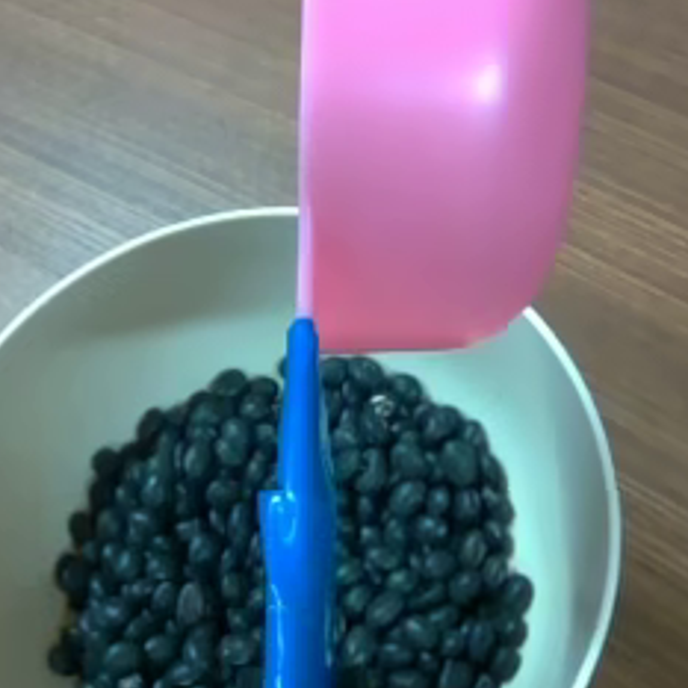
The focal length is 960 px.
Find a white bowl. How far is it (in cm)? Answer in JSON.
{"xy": [172, 311], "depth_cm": 27.2}
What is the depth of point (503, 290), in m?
0.12
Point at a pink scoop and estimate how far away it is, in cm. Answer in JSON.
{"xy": [447, 1], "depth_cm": 10.4}
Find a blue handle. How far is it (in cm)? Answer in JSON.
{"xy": [296, 509], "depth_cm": 9.6}
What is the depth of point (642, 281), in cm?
33.4
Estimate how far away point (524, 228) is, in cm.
11.5
